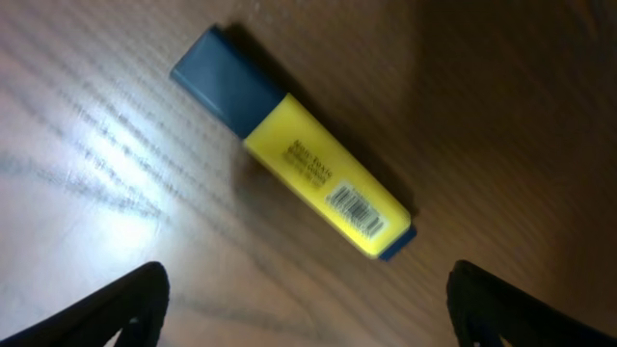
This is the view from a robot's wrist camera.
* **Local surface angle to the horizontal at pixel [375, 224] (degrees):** 3 deg
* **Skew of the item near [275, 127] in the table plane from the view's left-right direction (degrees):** 45 deg
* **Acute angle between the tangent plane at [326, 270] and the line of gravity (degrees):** 90 deg
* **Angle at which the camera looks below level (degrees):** 71 deg
